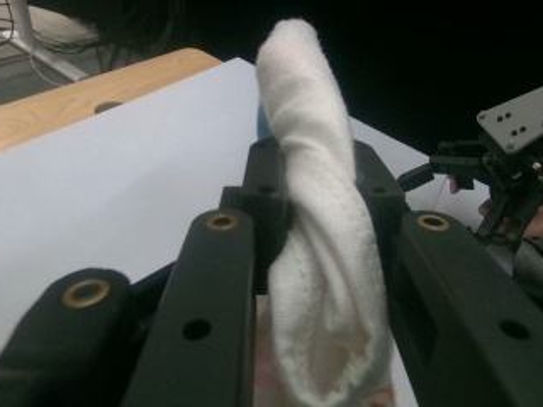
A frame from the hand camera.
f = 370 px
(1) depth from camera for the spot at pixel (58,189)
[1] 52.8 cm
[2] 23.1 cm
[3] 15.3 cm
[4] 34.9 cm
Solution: [4]
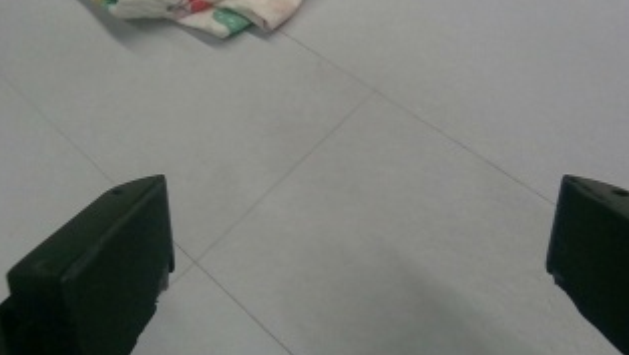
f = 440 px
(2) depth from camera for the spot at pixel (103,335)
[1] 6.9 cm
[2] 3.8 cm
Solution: [1]
